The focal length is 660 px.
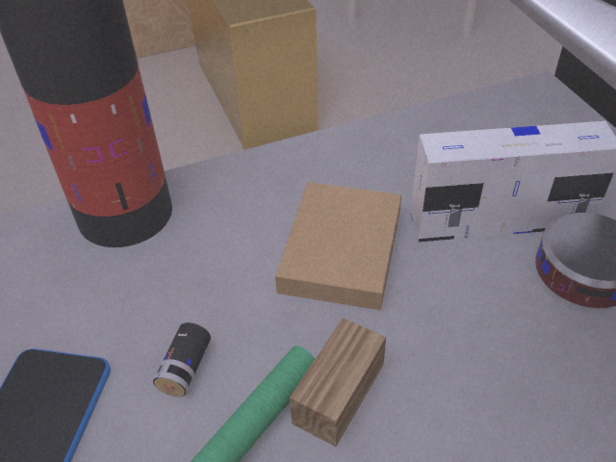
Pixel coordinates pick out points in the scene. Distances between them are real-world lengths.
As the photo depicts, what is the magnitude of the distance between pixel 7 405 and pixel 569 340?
1.405 ft

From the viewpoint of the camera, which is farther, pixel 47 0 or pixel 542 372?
pixel 542 372

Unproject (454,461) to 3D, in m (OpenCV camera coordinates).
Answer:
(0.102, 0.159, 0.456)

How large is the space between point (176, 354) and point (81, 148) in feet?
0.579

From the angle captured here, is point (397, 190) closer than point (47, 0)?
No

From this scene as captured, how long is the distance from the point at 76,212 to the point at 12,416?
0.182 m

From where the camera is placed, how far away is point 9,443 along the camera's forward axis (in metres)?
0.468

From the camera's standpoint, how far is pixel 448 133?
1.825 ft

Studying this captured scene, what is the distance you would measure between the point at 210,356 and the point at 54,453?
12.7 cm

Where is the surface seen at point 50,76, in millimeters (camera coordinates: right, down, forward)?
(-182, -109, 476)

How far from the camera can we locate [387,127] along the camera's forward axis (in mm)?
717

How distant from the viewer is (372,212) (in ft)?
1.950

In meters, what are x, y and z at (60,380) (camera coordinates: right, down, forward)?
(-0.184, 0.111, 0.502)

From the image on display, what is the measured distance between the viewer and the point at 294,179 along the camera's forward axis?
66.3 cm

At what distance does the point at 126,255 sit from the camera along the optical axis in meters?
0.598

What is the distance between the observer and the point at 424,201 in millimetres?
562

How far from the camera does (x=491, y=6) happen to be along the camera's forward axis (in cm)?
229.1

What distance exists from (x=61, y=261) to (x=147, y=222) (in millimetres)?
82

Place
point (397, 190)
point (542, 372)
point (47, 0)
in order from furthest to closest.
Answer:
point (397, 190), point (542, 372), point (47, 0)

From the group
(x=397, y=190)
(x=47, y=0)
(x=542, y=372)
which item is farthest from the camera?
(x=397, y=190)

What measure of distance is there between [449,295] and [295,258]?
13.3 centimetres

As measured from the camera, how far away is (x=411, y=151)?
688mm
